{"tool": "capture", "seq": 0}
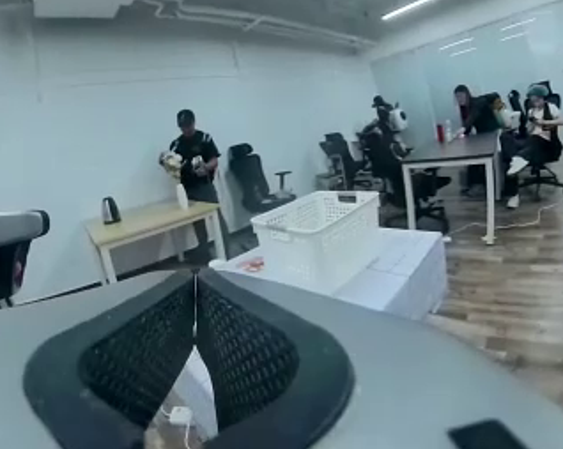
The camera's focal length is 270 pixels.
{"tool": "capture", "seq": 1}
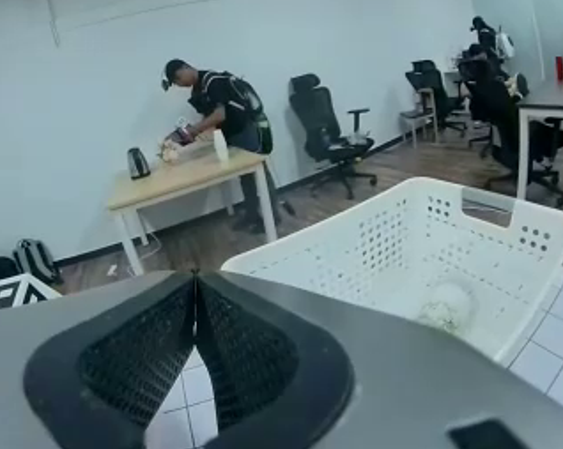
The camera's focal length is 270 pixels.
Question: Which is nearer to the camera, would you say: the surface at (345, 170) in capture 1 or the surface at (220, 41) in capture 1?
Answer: The surface at (220, 41) in capture 1

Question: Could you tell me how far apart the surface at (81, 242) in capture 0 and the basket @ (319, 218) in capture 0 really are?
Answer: 2.34m

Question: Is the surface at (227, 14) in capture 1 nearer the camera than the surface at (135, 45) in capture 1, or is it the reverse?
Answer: The surface at (135, 45) in capture 1

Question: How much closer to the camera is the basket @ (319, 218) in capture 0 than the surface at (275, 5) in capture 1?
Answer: 1.09m

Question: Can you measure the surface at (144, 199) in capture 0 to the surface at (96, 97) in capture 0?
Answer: 1.20m

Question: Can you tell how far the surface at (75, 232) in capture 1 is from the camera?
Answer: 2.04m

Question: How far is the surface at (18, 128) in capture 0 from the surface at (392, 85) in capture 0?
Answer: 6.67m

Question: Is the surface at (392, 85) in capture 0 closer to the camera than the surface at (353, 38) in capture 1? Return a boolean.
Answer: False

